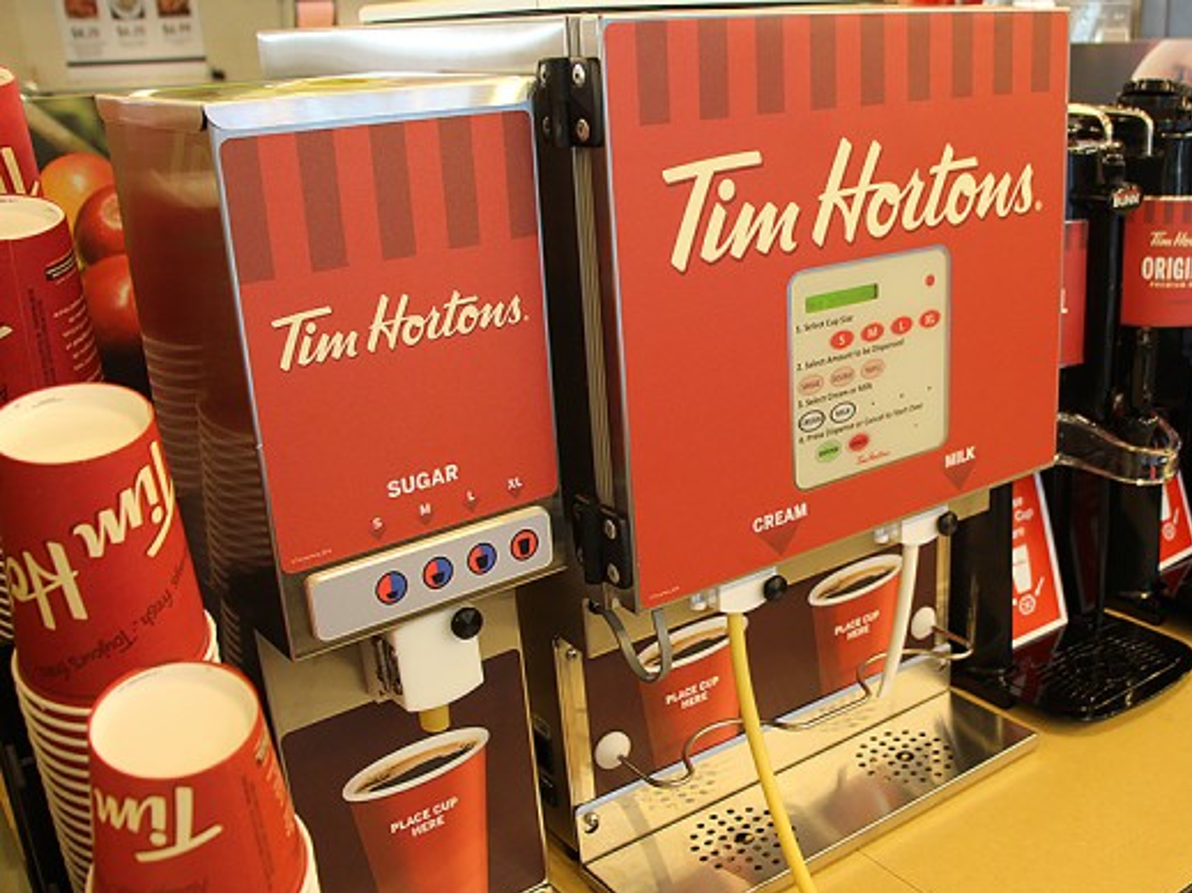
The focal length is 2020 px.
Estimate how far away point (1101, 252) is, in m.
1.76
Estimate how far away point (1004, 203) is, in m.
1.53
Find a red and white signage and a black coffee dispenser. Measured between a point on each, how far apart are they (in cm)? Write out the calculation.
Red and white signage: pixel (859, 217), depth ≈ 143.3 cm
Black coffee dispenser: pixel (1075, 489), depth ≈ 189.2 cm
Difference in the image plane ≈ 31.3 cm
Depth difference = 189.2 − 143.3 = 45.9 cm
Total distance = √(difference in the image plane² + depth difference²) = √(31.3² + 45.9²) = 55.6 cm
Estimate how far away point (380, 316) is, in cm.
127.7
